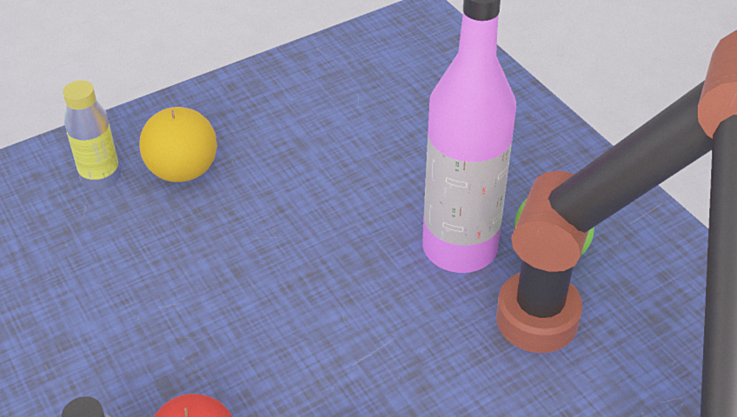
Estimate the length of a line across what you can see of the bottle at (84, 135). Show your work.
Actual size ≈ 4.1 cm
Endpoints: (69, 139), (109, 129)
Size in the image = √((109 − 69)² + (139 − 129)²) = 41 px
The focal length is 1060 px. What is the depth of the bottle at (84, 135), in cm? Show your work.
Distance = focal length × actual size / size in the image = 1060 × 4.1 / 41 = 106.0 cm
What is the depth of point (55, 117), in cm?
231.4
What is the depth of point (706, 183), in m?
2.166
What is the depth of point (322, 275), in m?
1.035
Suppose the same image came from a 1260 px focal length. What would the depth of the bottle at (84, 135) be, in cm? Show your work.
Distance = focal length × actual size / size in the image = 1260 × 4.1 / 41 = 126.0 cm
